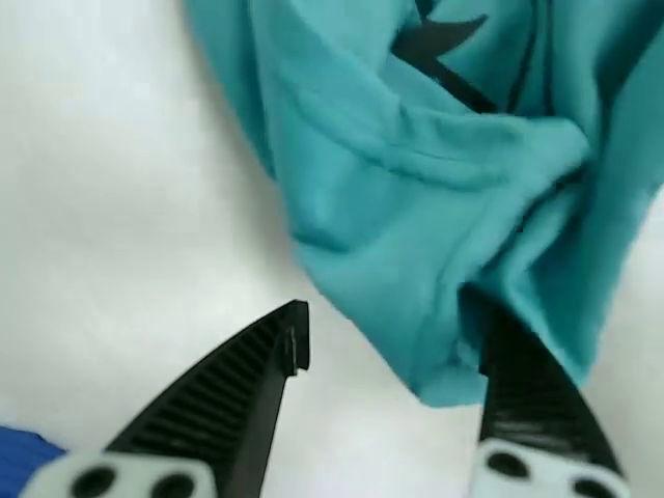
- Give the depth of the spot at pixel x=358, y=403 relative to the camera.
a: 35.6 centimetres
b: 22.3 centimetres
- b
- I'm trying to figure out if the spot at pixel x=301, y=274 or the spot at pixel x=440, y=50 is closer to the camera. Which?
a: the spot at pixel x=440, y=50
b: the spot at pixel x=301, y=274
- a
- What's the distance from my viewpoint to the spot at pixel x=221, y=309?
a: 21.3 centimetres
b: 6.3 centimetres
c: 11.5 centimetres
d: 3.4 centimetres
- a
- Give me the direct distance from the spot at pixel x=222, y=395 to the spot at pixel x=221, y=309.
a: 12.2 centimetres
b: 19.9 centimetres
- a
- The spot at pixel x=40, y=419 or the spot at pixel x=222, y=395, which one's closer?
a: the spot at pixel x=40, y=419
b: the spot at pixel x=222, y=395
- b
